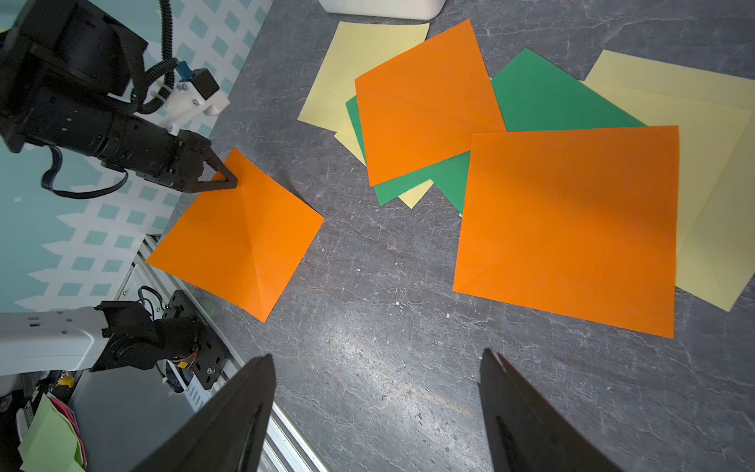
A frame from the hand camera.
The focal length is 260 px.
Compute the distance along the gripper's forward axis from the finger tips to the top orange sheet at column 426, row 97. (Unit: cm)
Around 36.7 cm
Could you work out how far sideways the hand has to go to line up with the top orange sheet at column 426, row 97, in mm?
77 mm right
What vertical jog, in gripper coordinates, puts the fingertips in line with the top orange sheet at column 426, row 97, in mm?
75 mm up
